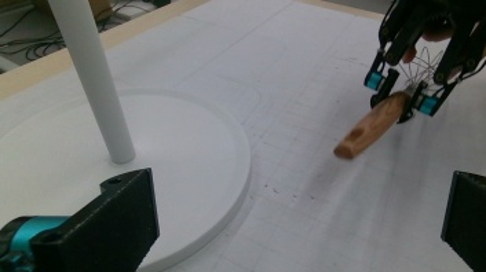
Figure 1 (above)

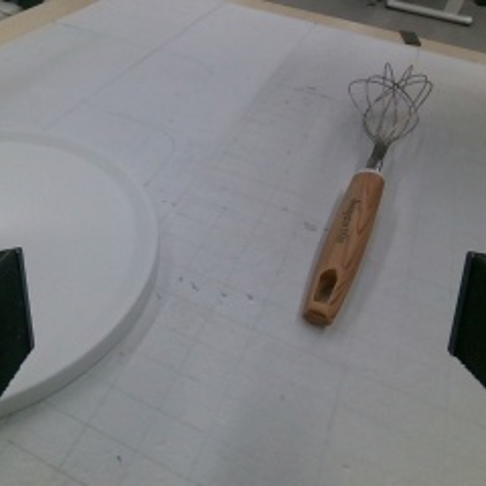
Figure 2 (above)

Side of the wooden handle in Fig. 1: right.
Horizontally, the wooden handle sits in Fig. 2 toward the right.
